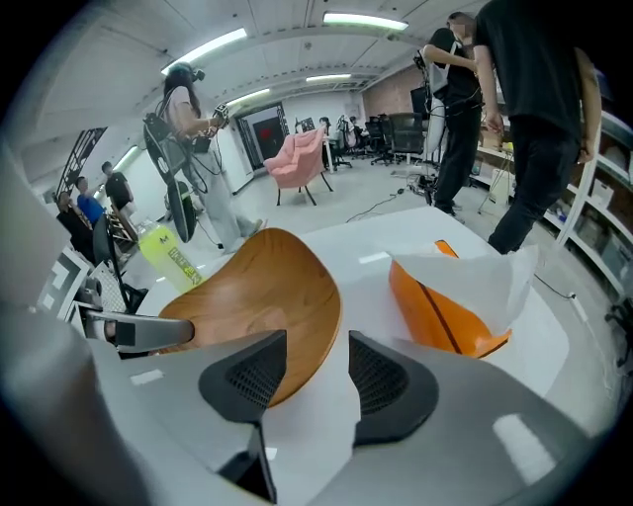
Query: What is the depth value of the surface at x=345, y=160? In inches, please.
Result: 150.6 inches
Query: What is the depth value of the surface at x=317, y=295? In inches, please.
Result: 7.4 inches
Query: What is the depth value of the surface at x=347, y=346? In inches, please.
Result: 6.9 inches
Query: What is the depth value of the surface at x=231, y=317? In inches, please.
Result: 7.7 inches
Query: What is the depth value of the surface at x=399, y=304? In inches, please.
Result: 7.8 inches
